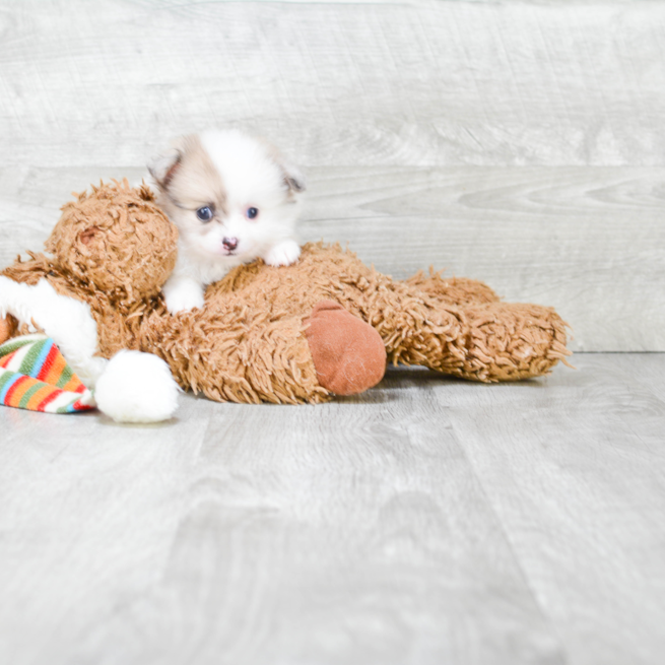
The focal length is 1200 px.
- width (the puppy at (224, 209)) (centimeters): 12
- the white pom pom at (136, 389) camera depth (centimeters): 87
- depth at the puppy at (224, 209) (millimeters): 974
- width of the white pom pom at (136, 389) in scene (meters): 0.06
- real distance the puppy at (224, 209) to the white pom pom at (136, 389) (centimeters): 19
